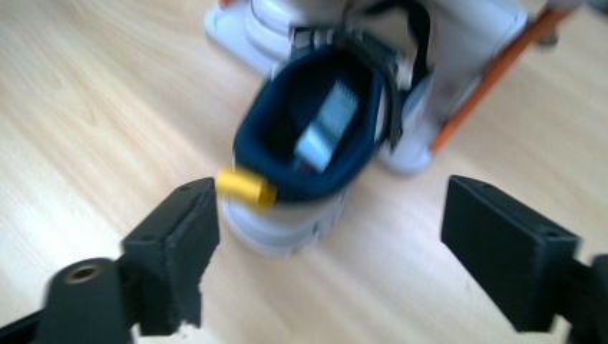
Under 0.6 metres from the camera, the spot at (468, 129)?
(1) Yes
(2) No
(1)
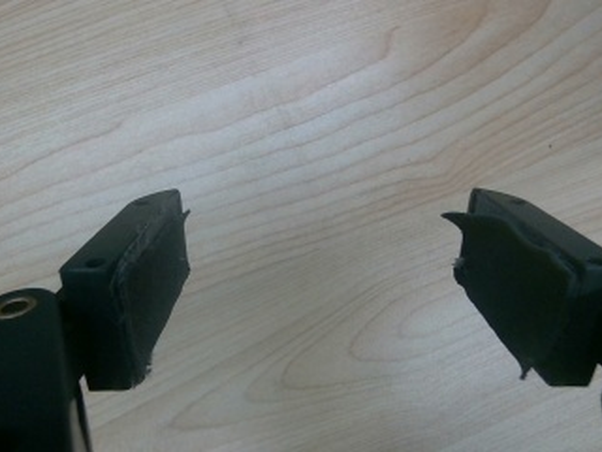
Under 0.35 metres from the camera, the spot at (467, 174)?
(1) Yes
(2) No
(1)
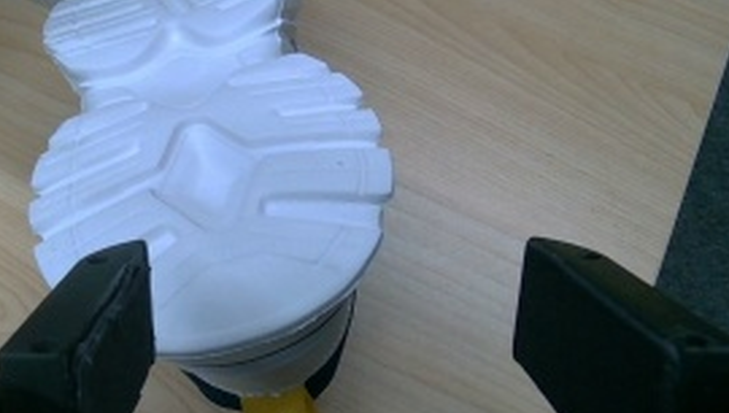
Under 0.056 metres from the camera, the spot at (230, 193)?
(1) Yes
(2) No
(2)
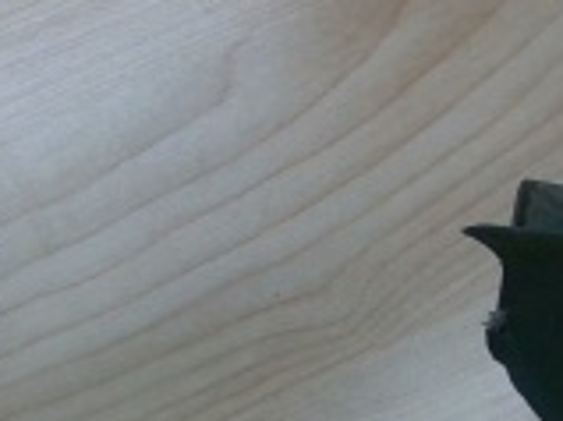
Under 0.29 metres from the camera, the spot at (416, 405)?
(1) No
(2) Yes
(2)
